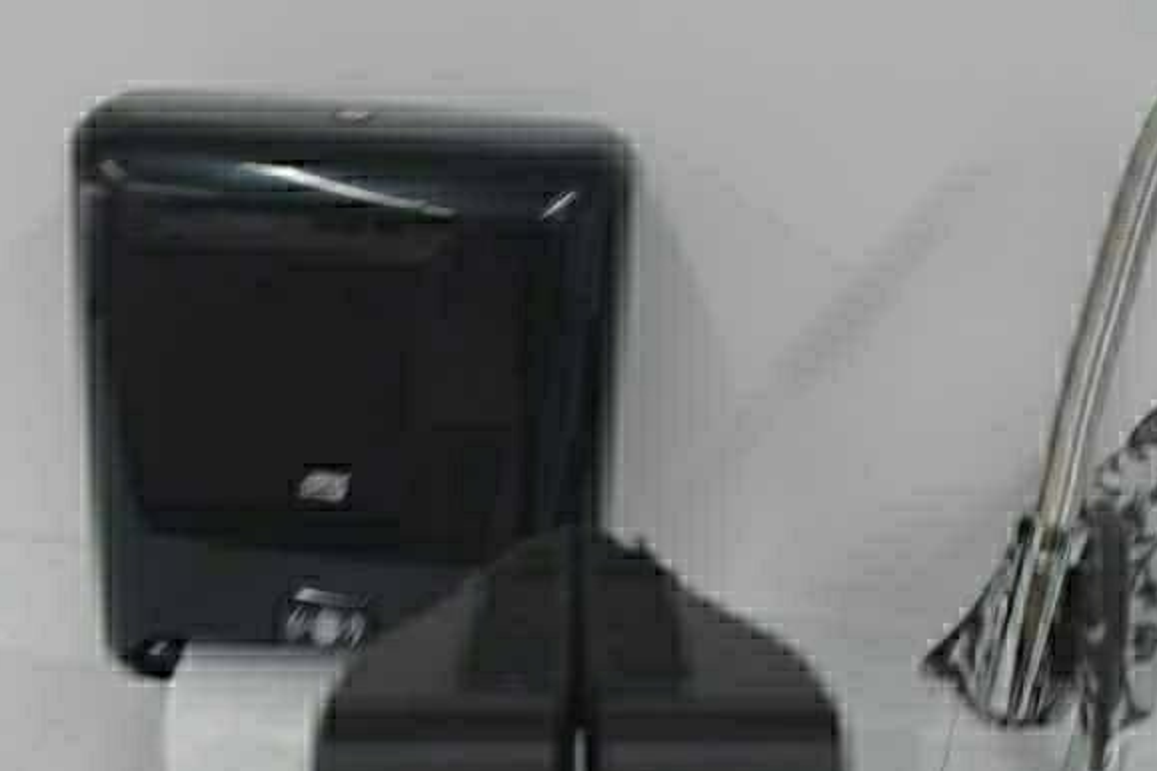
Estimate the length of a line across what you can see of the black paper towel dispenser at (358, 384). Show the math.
Real size: about 28.9 cm
Edges: (90, 384), (610, 384)
Size in the image = 610 - 90 = 520 px
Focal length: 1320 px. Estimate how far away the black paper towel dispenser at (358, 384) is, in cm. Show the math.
Depth = focal length * real size / size in the image = 1320 * 28.9 / 520 = 73.4 cm
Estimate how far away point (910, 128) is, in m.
0.829
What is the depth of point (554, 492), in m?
0.755
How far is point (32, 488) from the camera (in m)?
0.945
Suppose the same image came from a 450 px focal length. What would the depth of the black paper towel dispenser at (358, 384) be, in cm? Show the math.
Depth = focal length * real size / size in the image = 450 * 28.9 / 520 = 25.0 cm
